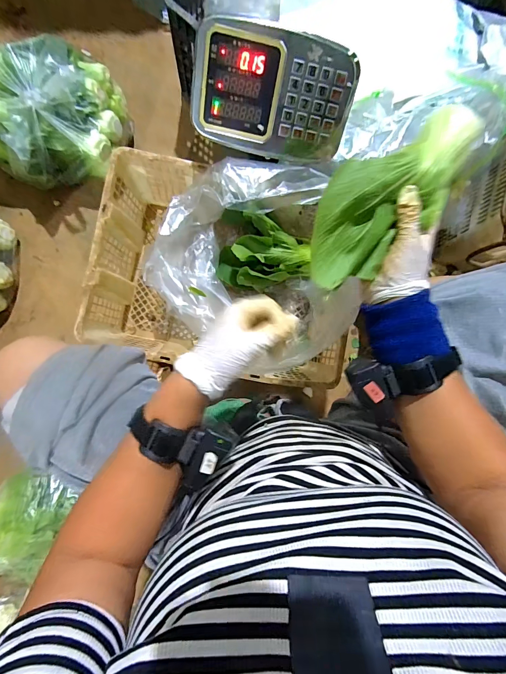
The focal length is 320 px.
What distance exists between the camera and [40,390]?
0.370m

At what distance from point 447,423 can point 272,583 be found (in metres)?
0.236

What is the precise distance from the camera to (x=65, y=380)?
14.99 inches

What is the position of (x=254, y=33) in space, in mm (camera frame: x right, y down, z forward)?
(2, -422, 448)

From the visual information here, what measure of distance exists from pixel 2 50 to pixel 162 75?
333mm

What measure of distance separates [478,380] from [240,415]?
0.318 meters

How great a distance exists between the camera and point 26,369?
0.397m

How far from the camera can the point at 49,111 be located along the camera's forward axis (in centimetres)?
65.7

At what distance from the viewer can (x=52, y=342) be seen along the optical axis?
1.353ft

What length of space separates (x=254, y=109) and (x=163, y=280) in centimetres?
30.8

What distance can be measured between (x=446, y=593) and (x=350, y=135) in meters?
0.659

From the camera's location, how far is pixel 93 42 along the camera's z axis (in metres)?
0.782

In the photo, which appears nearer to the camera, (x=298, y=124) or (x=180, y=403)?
(x=180, y=403)

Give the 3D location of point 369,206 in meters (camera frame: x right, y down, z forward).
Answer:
(0.113, -0.128, 0.314)

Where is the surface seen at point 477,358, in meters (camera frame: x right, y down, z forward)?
(0.279, 0.027, 0.401)

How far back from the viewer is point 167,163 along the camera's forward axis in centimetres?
57.1

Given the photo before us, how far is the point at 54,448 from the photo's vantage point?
0.377m

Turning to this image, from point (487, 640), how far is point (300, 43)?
63.4 cm

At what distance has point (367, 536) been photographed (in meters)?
0.221

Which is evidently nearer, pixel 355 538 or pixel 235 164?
pixel 355 538

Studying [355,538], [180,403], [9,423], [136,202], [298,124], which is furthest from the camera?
[136,202]

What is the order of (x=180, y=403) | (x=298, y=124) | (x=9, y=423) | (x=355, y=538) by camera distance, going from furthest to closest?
(x=298, y=124)
(x=9, y=423)
(x=180, y=403)
(x=355, y=538)

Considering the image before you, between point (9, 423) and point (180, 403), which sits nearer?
point (180, 403)
